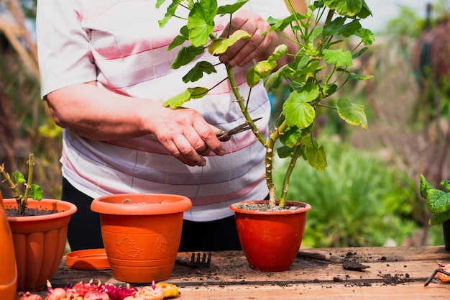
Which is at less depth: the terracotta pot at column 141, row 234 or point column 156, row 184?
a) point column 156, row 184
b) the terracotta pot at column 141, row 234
b
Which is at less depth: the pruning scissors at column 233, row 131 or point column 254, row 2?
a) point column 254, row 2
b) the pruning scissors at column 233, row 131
b
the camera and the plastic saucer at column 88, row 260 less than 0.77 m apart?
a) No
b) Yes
a
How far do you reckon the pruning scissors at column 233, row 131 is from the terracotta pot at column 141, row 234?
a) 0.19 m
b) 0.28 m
b
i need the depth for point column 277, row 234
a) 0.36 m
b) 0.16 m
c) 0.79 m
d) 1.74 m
d
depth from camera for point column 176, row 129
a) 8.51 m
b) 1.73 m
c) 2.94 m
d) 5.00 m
b
